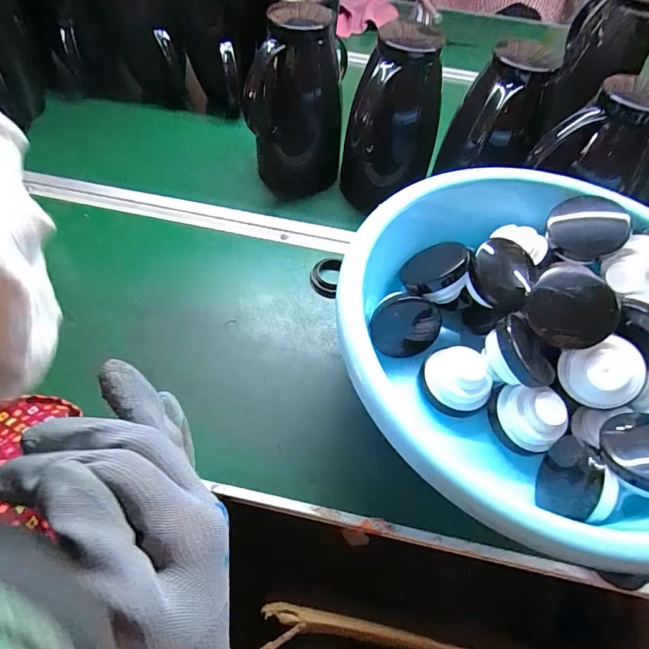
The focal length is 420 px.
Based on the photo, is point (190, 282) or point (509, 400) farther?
point (190, 282)

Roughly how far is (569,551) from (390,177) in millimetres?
511

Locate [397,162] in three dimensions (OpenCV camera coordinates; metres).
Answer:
(0.104, -0.232, 0.608)

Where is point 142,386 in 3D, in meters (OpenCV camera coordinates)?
(-0.100, 0.034, 0.232)

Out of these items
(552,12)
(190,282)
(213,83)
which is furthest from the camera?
(552,12)

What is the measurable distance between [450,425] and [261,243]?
0.34 m

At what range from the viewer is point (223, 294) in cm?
53.9

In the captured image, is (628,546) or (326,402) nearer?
(628,546)

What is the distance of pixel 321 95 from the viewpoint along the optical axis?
618 mm

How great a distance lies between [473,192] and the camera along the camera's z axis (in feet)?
1.54

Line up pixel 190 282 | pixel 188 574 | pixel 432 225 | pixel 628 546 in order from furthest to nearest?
pixel 190 282
pixel 432 225
pixel 628 546
pixel 188 574

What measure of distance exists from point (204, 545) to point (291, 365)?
0.30m

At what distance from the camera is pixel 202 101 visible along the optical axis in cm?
73.7

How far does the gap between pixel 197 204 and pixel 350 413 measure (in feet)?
1.18

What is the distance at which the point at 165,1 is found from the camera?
25.15 inches

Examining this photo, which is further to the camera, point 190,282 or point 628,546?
point 190,282

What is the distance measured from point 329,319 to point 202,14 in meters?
0.51

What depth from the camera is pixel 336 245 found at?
57.4 centimetres

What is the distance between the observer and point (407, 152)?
599mm

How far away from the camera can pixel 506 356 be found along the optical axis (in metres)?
0.42

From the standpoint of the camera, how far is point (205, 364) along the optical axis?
0.48 metres

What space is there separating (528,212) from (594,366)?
0.19 m

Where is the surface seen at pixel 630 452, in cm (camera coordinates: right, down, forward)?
(30.0, 12.6, 41.5)
